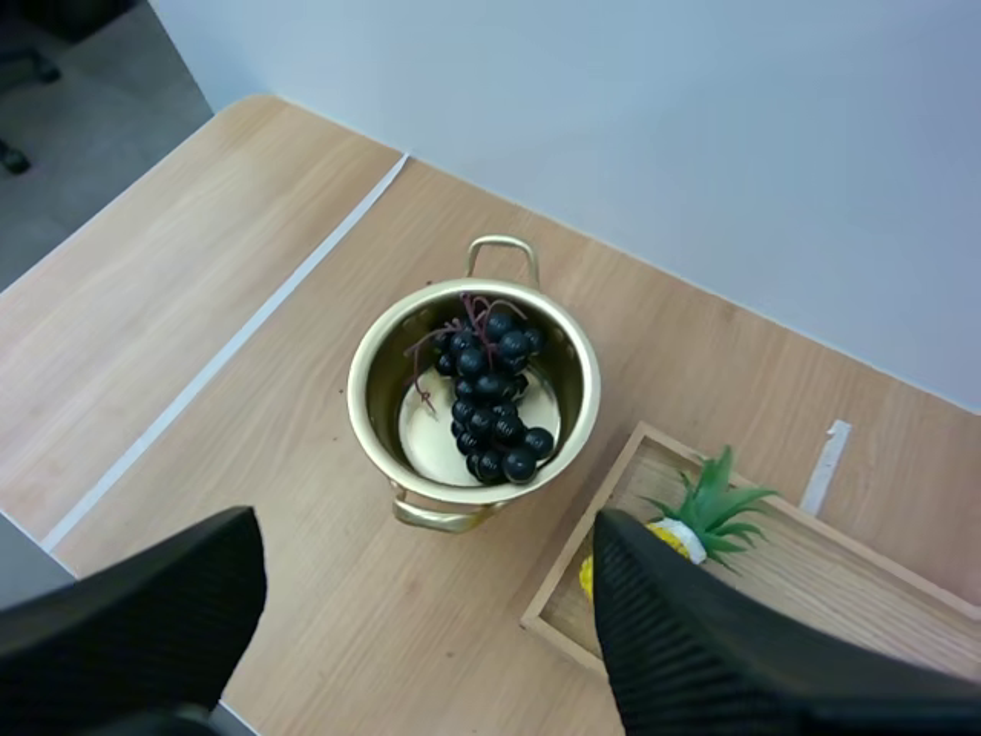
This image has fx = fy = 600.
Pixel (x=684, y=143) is 13.2 centimeters above the table.
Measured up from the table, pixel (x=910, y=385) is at 0.0 centimeters.
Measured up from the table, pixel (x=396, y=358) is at 4.2 centimeters.
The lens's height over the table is 41.9 centimeters.
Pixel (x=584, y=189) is 5.2 centimeters above the table.
